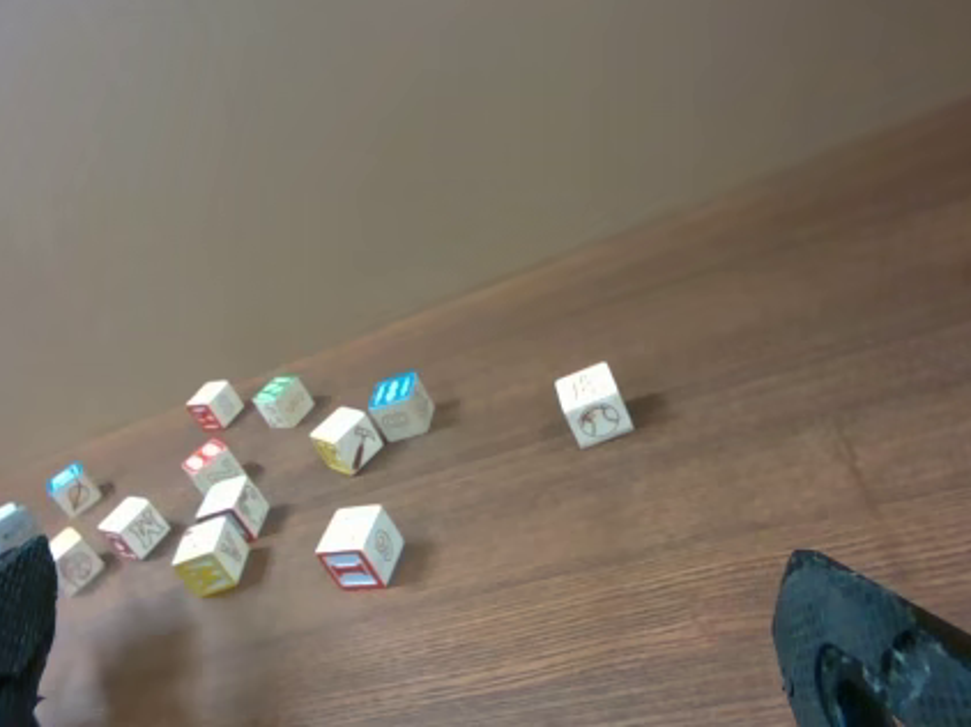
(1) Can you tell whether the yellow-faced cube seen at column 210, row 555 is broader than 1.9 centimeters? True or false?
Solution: True
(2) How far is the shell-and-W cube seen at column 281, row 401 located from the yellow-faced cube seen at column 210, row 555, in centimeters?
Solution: Close to 16.3 centimeters.
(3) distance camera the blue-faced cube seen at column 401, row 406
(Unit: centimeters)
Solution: 47.4 centimeters from the camera.
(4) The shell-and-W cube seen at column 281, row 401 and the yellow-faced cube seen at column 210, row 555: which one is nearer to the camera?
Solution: Closer: the yellow-faced cube
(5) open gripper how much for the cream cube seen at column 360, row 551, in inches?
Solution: Maybe 1.5 inches.
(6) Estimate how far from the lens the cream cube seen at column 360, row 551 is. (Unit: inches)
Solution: 14.4 inches or so.
